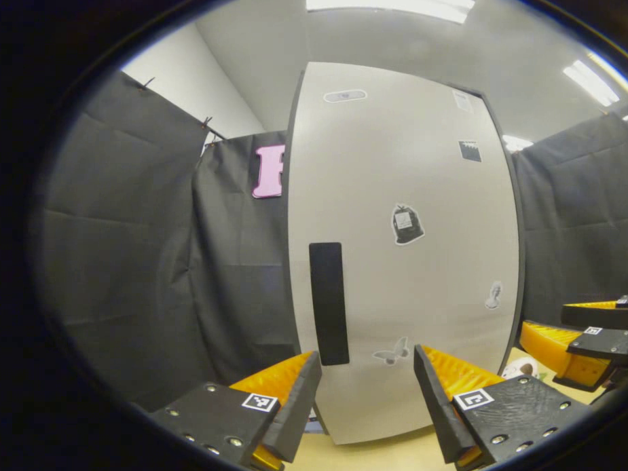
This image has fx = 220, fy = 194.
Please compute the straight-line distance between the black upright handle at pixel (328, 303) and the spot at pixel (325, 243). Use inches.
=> About 3.6 inches
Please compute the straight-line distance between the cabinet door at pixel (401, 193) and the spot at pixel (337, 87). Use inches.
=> About 10.1 inches
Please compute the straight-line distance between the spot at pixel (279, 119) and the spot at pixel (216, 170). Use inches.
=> About 74.1 inches
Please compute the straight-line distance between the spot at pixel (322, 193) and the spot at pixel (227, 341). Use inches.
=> About 37.8 inches
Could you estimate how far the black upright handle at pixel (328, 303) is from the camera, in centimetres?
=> About 27.5 centimetres
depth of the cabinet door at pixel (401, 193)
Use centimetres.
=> About 27.9 centimetres
